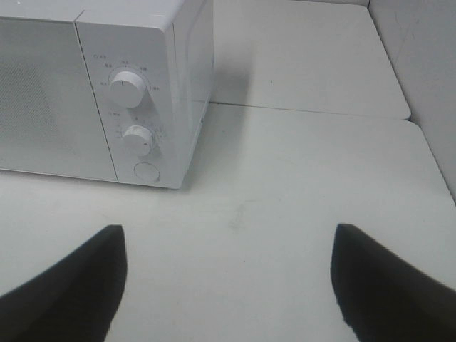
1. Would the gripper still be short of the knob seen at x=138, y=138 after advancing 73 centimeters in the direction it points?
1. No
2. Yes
1.
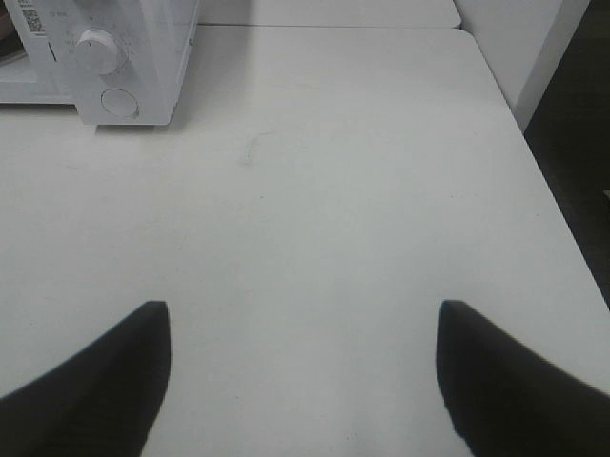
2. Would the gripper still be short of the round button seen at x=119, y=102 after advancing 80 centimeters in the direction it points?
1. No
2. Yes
1.
